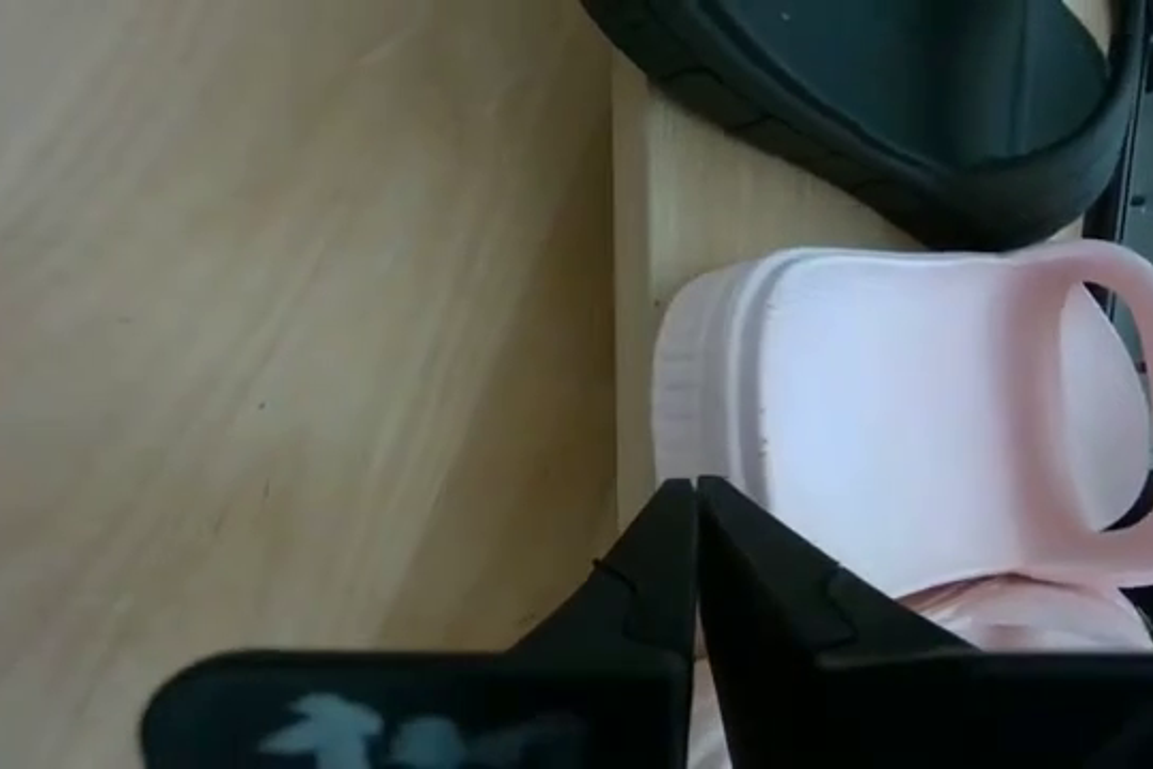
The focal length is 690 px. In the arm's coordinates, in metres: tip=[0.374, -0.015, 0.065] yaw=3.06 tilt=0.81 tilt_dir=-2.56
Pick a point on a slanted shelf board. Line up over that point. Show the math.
Slanted shelf board: pixel (654, 214)
Spot straight below the gripper: (469, 488)
Gap right in the image ≈ 0.017 m
Gap up in the image ≈ 0.060 m
Image right, in the arm's axes = (cos(yaw), sin(yaw)) = (cos(3.06), sin(3.06)) = (-0.997, 0.082)
Image up, in the arm's axes = (-sin(yaw), cos(yaw)) = (-0.082, -0.997)
Move = gap right · image right + gap up · image up = 0.017 · (-0.997, 0.082) + 0.060 · (-0.082, -0.997) = (-0.022, -0.058) m
New position = tip + move = (0.374, -0.015) + (-0.022, -0.058) = (0.352, -0.073) m
Distance to move = √((-0.022)² + (-0.058)²) = 0.062 m
Already lined up (within 0.02 m)? 0.062 ≥ 0.02, so no
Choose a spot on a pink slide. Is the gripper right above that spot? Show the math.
Pink slide: pixel (899, 406)
Spot straight below the gripper: (469, 488)
Gap right in the image ≈ 0.079 m
Gap up in the image ≈ 0.020 m
Image right, in the arm's axes = (cos(yaw), sin(yaw)) = (cos(3.06), sin(3.06)) = (-0.997, 0.082)
Image up, in the arm's axes = (-sin(yaw), cos(yaw)) = (-0.082, -0.997)
Move = gap right · image right + gap up · image up = 0.079 · (-0.997, 0.082) + 0.020 · (-0.082, -0.997) = (-0.080, -0.013) m
New position = tip + move = (0.374, -0.015) + (-0.080, -0.013) = (0.294, -0.028) m
Distance to move = √((-0.080)² + (-0.013)²) = 0.081 m
Lined up (within 0.02 m)? 0.081 ≥ 0.02, so no
